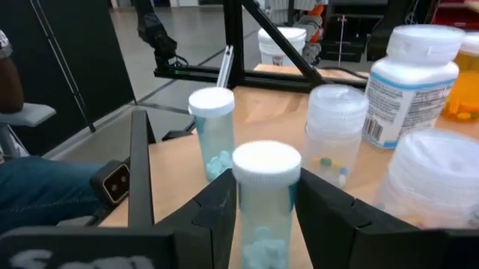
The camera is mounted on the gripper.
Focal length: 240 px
- If I exchange the positions of the white cap located at (x=212, y=100) and the bottle located at (x=413, y=77), which way does the bottle located at (x=413, y=77) travel in this photo, right or left?
A. left
B. right
- A
- In a largest-first ranking, would it be wrong to place the bottle located at (x=413, y=77) behind the white cap located at (x=212, y=100)?
A. no
B. yes
- B
- Suppose the camera faces due south. Is the white cap located at (x=212, y=100) on the east or west side of the bottle located at (x=413, y=77)?
A. east
B. west
- A
- If a slot were just wide enough for the bottle located at (x=413, y=77) to pass through, could the white cap located at (x=212, y=100) pass through it too?
A. no
B. yes
- B
